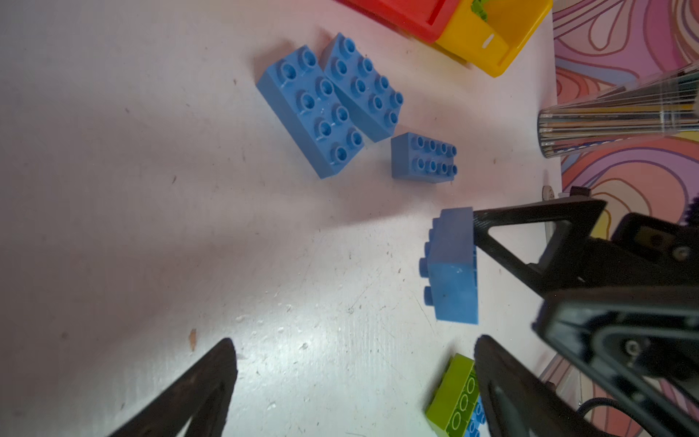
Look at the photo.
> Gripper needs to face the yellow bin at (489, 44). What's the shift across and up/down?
Translate 131 millimetres to the right and 118 millimetres up.
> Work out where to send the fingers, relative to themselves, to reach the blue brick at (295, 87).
31 millimetres to the left, 86 millimetres up and 87 millimetres forward from the fingertips.
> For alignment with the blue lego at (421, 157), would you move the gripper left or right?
Pretty sure it's right.
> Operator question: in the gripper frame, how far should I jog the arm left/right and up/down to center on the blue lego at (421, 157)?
To line the gripper up with the blue lego at (421, 157) in its own frame, it should move 56 millimetres to the right and 39 millimetres up.
